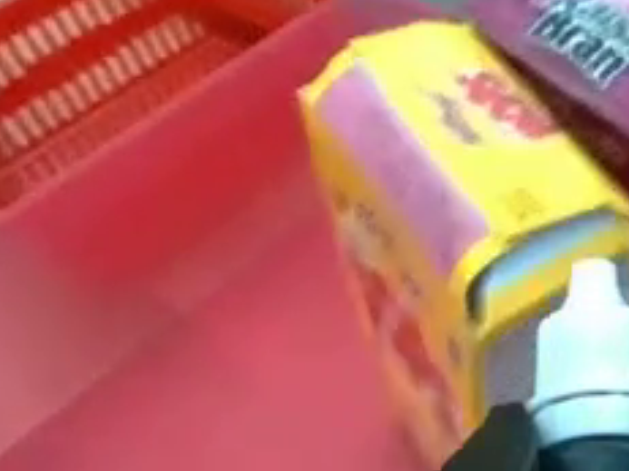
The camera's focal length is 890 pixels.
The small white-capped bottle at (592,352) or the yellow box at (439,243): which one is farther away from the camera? The yellow box.
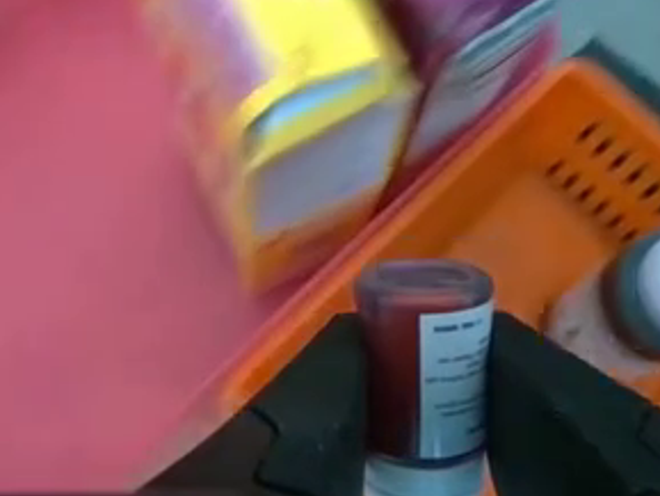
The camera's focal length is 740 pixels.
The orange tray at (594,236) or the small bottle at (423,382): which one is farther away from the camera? The orange tray.
